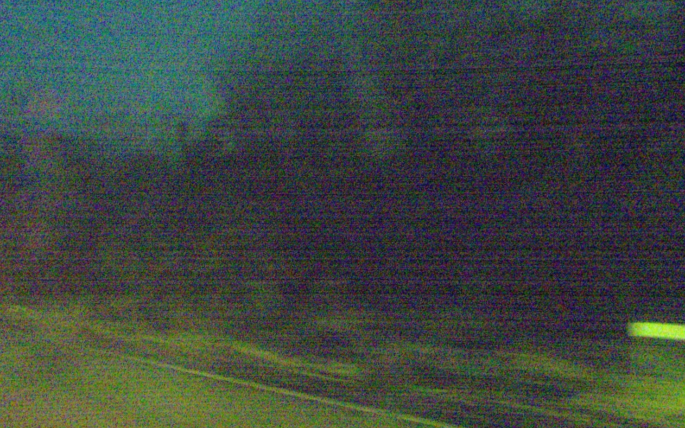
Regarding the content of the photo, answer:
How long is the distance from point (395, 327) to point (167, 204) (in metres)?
9.58

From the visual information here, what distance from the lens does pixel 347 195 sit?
13703 mm

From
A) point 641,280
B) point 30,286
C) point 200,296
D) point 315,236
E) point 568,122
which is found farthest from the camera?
point 30,286

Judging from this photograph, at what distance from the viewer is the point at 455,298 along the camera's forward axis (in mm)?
10538

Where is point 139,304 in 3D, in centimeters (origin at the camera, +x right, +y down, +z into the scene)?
(-617, 268, 1588)

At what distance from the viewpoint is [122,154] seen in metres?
24.1

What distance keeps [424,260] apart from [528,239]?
278 centimetres

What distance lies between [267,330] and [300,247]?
258 centimetres

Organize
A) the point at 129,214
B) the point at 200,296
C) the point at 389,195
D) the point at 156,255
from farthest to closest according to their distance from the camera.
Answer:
the point at 129,214 > the point at 156,255 > the point at 200,296 > the point at 389,195

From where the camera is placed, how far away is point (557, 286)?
9.81 m

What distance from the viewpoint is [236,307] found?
13638 millimetres

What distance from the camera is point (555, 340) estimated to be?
8.82 metres

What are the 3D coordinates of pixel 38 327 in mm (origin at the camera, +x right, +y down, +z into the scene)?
(-6956, 2521, 11699)

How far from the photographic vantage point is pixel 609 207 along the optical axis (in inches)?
363

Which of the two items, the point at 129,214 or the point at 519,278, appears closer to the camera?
the point at 519,278

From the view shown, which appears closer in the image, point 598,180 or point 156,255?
point 598,180

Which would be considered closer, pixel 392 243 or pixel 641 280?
pixel 641 280

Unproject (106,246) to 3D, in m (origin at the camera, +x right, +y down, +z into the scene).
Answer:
(-8.67, 1.14, 19.15)

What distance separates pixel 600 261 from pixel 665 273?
0.87m

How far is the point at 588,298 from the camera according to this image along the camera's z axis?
359 inches

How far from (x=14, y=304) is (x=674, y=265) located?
21075mm

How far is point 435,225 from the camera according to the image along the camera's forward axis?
38.8 feet

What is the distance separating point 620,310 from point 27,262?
25.0 meters
